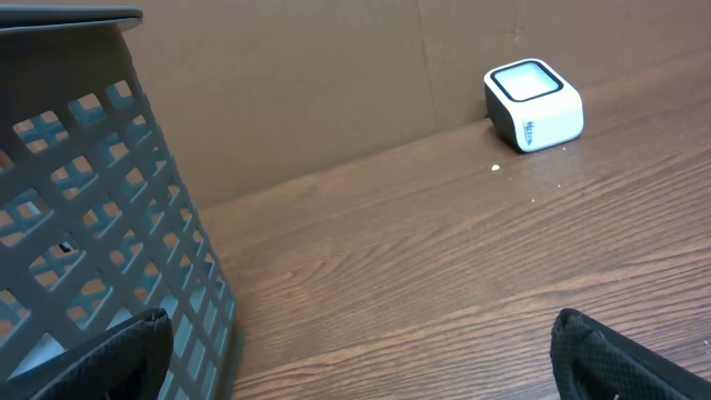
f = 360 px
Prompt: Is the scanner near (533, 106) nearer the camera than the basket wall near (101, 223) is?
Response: no

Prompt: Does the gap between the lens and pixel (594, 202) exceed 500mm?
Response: no

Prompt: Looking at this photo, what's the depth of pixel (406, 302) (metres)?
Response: 0.324m

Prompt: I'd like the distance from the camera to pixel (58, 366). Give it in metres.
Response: 0.064m

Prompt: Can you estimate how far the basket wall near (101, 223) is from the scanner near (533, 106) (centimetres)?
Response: 46.9cm

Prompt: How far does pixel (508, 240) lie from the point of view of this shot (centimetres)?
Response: 35.2cm

